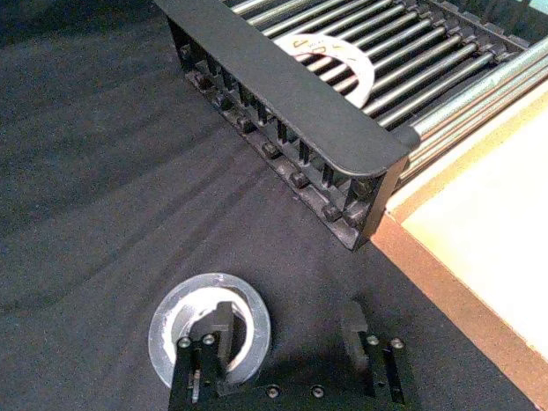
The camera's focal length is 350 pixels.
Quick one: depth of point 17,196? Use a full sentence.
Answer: From the lens, point 17,196 is about 247 mm away.
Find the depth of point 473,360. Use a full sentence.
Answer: The z-distance from the camera to point 473,360 is 173 mm.
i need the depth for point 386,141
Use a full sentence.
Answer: Point 386,141 lies at roughly 138 mm from the camera.
